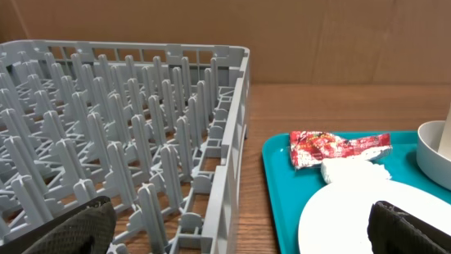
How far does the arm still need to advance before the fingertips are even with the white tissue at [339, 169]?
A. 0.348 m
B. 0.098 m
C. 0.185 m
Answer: C.
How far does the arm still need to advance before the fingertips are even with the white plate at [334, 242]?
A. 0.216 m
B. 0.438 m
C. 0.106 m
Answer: C.
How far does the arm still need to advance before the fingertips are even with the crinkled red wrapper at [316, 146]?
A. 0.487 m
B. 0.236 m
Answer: B.
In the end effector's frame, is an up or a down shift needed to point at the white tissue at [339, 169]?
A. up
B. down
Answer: B.
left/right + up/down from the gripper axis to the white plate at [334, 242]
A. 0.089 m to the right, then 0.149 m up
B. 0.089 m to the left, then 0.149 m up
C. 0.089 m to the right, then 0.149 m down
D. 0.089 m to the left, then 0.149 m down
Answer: C.
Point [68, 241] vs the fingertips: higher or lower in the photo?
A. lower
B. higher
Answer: A.
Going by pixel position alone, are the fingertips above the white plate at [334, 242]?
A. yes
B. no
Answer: A.
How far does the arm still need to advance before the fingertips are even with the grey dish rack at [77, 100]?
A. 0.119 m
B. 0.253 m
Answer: B.
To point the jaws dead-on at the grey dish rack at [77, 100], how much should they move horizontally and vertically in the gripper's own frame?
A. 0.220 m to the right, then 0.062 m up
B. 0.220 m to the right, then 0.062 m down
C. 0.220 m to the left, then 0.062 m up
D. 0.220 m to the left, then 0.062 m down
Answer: D.
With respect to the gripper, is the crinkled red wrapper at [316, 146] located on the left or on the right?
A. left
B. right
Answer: B.
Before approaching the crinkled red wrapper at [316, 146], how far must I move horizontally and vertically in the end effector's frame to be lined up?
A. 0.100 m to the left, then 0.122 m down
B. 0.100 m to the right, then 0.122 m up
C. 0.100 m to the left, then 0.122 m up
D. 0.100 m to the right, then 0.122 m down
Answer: D.
